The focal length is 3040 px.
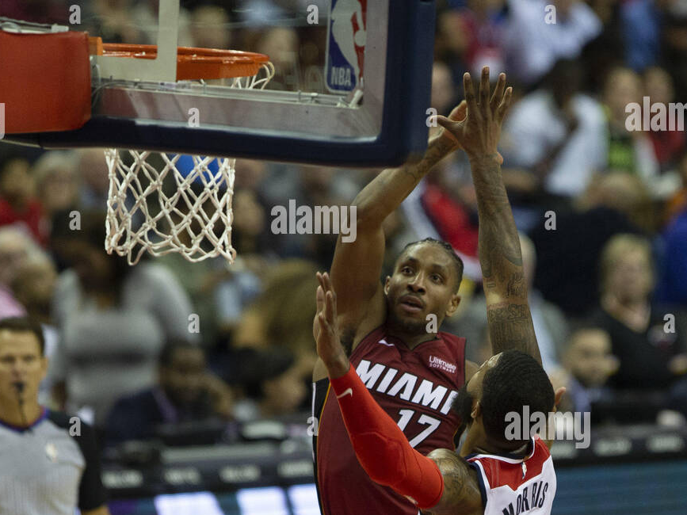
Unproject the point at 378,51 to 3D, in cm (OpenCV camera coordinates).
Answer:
(9, -54, 806)

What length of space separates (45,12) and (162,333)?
4.52 meters

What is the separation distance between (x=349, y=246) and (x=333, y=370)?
5.60ft

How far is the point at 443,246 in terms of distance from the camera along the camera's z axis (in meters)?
10.2

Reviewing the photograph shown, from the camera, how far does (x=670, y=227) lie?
19600mm

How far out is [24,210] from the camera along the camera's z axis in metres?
16.7

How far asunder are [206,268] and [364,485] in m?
6.55

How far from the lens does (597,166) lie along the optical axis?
67.0 feet

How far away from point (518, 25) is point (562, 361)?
5891 mm

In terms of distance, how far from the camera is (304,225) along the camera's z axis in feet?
57.6

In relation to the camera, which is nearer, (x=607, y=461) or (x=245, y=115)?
(x=245, y=115)

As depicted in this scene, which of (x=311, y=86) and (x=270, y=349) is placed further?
(x=270, y=349)

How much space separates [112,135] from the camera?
28.4 feet

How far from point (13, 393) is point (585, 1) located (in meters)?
12.0

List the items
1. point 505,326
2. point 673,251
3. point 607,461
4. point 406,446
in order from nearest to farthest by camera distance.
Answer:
point 406,446 → point 505,326 → point 607,461 → point 673,251

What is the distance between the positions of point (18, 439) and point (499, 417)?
3898 mm

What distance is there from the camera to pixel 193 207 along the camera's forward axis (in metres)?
9.82

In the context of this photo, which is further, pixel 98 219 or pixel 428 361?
pixel 98 219

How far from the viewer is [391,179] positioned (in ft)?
32.4

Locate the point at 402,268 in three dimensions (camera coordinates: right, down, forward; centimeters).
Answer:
(19, 4, 1010)

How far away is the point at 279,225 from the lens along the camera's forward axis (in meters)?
17.3

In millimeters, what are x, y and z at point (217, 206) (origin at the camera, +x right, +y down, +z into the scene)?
(-410, -166, 9911)

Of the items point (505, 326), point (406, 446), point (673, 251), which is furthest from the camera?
point (673, 251)
